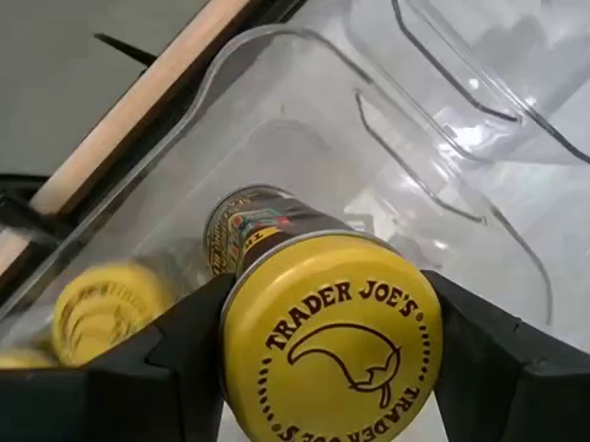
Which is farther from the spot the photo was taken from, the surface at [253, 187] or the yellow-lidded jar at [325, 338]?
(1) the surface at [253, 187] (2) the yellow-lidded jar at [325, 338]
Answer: (1) the surface at [253, 187]
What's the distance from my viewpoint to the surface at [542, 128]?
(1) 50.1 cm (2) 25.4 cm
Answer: (2) 25.4 cm
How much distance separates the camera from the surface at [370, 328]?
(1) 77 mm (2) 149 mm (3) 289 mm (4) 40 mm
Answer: (1) 77 mm
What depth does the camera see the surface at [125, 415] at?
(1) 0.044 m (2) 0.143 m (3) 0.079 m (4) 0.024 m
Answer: (1) 0.044 m
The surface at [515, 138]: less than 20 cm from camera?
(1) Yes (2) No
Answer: (2) No
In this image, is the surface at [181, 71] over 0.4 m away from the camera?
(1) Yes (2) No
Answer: (2) No
